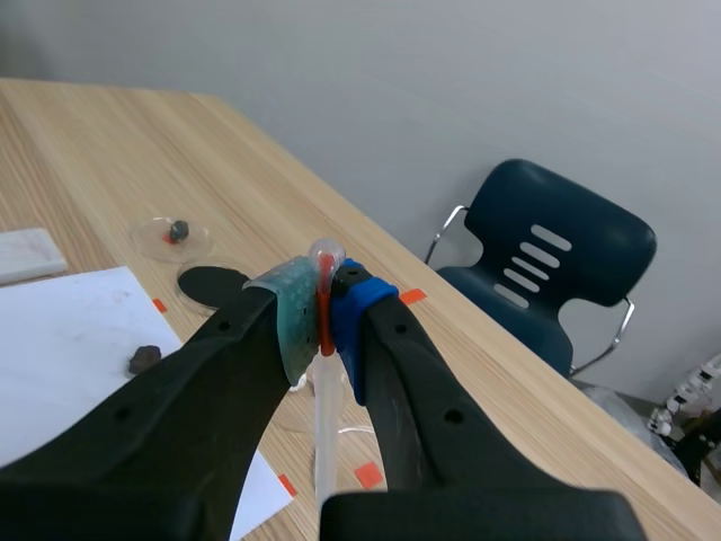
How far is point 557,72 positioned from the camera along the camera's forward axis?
3.412 feet

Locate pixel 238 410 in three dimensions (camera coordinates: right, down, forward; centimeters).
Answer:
(-2.5, 2.8, 8.6)

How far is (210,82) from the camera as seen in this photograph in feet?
3.753

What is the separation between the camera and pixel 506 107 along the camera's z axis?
1.100m

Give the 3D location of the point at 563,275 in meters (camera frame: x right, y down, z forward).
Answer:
(0.524, 0.021, 1.172)

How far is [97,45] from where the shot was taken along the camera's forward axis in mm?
1097

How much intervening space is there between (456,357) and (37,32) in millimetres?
1289

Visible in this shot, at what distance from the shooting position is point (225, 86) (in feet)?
3.764

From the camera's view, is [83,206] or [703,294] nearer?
[83,206]

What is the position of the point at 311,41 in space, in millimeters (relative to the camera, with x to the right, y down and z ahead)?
(-137, -553, 1068)

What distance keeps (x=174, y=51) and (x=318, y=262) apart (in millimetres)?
1219

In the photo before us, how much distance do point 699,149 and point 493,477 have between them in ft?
4.527

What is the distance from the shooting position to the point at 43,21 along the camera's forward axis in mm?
1071

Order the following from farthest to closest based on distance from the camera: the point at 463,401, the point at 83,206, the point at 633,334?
the point at 633,334 → the point at 83,206 → the point at 463,401

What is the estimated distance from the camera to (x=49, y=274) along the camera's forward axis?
1.355 ft

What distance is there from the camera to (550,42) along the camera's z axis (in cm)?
100.8

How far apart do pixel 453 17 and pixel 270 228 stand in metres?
0.735

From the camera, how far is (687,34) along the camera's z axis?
97.3cm

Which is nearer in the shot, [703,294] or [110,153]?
[110,153]

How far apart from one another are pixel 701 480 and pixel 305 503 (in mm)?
1953

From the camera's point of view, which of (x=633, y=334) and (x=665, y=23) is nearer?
(x=665, y=23)

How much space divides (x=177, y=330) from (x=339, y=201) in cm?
39.4

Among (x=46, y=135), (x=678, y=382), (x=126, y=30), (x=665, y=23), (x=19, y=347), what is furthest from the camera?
(x=678, y=382)
